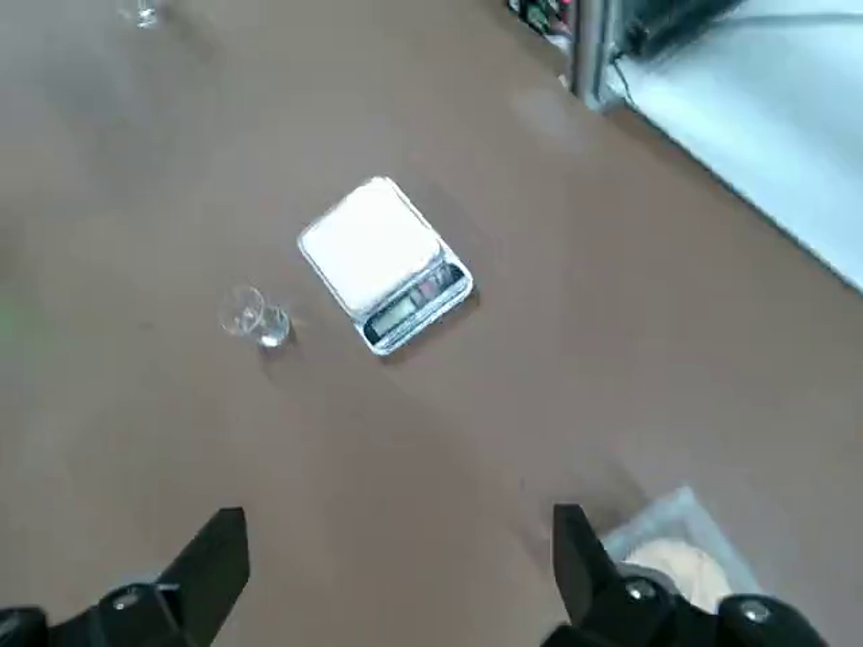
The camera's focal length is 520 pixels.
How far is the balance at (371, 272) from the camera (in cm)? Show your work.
Physical span: about 14.4 cm
Opposite edges: (336, 299), (431, 228)
Span in pixels = sqrt((431 - 336)^2 + (299 - 228)^2) = 119 px
Distance = focal length * physical span / span in pixels = 520 * 14.4 / 119 = 62.9 cm
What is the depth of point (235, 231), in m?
0.739
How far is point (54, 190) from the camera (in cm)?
84.0
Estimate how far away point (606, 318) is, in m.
0.591
